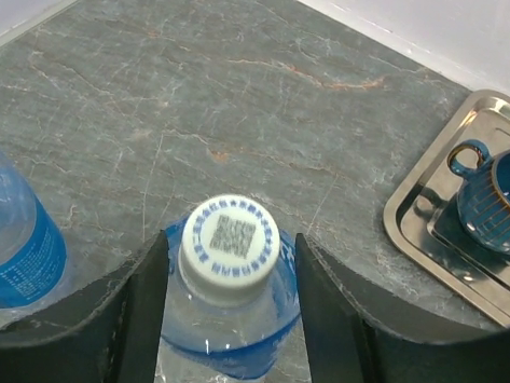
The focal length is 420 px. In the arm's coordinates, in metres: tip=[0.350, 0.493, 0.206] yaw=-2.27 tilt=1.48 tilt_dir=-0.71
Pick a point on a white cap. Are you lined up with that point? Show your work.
White cap: pixel (229, 238)
Going straight down, the gripper lands at: (232, 245)
Offset right in the image ≈ -0.003 m
Offset up in the image ≈ -0.009 m
Image right, in the arm's axes = (cos(yaw), sin(yaw)) = (cos(-2.27), sin(-2.27)) = (-0.644, -0.765)
Image up, in the arm's axes = (-sin(yaw), cos(yaw)) = (0.765, -0.644)
Move = offset right × image right + offset up × image up = -0.003 × (-0.644, -0.765) + (-0.009) × (0.765, -0.644) = (-0.005, 0.008) m
New position = tip + move = (0.350, 0.493) + (-0.005, 0.008) = (0.345, 0.501) m
Distance to move = √((-0.005)² + 0.008²) = 0.009 m
Lined up (within 0.02 m)? 0.009 < 0.02, so yes
